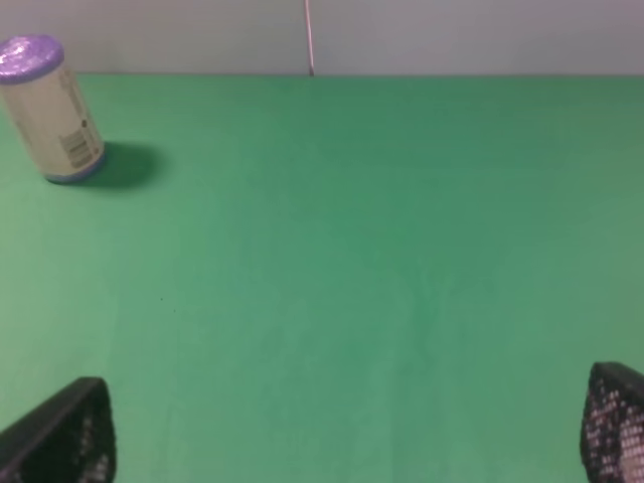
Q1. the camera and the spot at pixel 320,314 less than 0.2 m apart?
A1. No.

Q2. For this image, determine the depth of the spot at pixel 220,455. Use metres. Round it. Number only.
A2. 0.38

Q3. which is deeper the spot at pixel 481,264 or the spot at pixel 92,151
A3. spot at pixel 92,151

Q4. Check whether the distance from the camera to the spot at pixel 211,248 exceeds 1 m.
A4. No.

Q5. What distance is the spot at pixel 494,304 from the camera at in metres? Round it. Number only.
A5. 0.44

